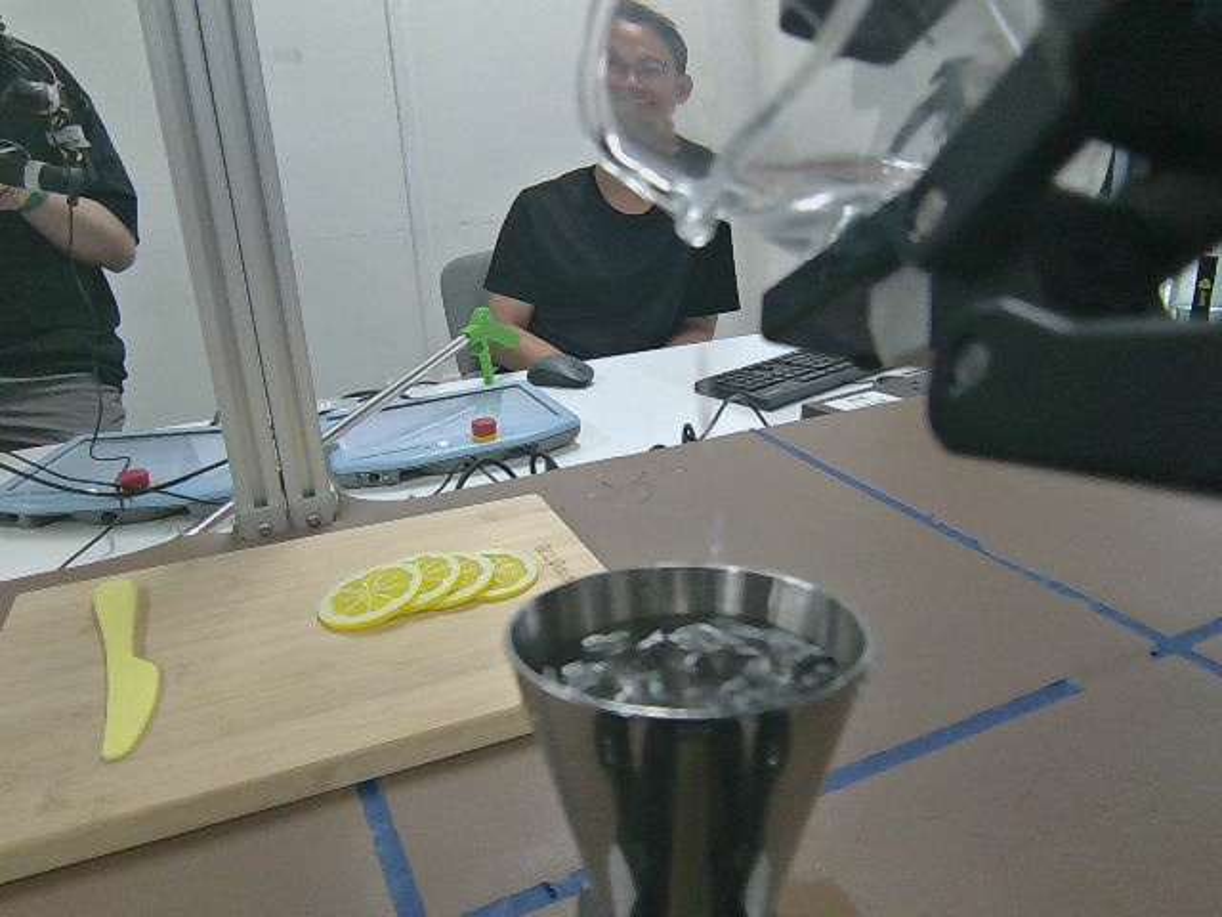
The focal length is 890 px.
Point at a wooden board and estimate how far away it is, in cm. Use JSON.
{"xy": [281, 707], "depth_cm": 41.2}
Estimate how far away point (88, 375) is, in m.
1.400
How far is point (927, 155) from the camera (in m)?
0.106
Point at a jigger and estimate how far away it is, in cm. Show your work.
Location: (684, 801)
Opposite edges: (539, 741), (835, 741)
Size in pixels = 835 - 539 = 296 px
Real size ≈ 3.6 cm
Distance from the camera = focal length · real size / size in pixels = 890 · 3.6 / 296 = 10.8 cm
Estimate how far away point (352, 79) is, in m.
2.291
